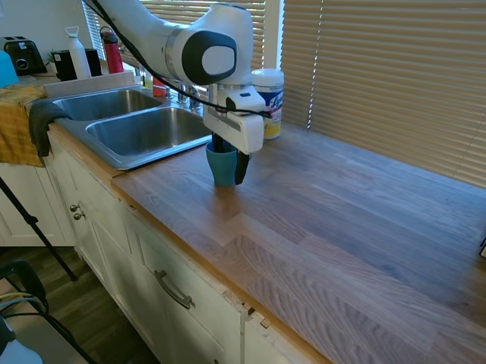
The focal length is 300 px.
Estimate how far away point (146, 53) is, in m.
0.525
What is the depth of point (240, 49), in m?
0.532
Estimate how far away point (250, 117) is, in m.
0.558
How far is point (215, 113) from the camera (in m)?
0.658
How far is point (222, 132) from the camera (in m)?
0.644
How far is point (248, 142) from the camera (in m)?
0.565
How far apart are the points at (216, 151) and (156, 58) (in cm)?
25.7
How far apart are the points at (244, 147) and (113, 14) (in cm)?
30.3
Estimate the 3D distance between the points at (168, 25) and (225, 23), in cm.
9.8
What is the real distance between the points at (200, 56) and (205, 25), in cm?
5.7
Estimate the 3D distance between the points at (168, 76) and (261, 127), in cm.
19.2
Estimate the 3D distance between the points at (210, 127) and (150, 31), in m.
0.234
